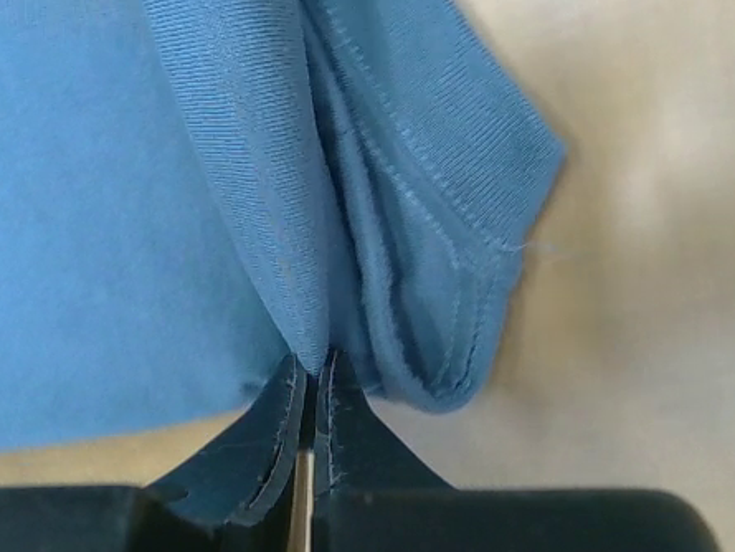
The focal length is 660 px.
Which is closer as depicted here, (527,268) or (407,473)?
(407,473)

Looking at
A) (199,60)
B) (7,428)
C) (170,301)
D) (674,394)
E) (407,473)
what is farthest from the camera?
(7,428)

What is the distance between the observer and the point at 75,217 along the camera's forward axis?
168 mm

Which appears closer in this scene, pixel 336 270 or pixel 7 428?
pixel 336 270

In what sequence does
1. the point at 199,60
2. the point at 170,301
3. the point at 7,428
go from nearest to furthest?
the point at 199,60 → the point at 170,301 → the point at 7,428

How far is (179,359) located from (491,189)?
0.094 metres

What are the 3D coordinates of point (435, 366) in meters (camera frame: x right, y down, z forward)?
(0.015, 0.020, 0.149)

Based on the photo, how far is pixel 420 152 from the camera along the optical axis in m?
0.136

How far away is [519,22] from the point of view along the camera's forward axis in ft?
0.423

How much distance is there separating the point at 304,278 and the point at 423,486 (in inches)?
2.53

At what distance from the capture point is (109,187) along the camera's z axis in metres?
0.163

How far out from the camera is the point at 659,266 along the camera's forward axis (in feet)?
0.444

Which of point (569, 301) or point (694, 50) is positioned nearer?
point (694, 50)

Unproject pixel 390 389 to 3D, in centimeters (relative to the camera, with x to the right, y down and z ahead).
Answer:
(0.5, 2.6, 15.1)

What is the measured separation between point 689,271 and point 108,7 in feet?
0.462

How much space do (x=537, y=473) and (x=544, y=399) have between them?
2.0 cm

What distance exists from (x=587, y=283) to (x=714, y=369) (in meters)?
0.031

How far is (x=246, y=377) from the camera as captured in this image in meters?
0.170

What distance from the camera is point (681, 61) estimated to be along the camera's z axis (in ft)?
0.405

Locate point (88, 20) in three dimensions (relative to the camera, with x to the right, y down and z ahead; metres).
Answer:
(-0.066, -0.061, 0.152)

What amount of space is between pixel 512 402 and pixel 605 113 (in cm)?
6.7

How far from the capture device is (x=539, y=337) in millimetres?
147

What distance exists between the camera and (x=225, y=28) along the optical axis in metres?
0.118
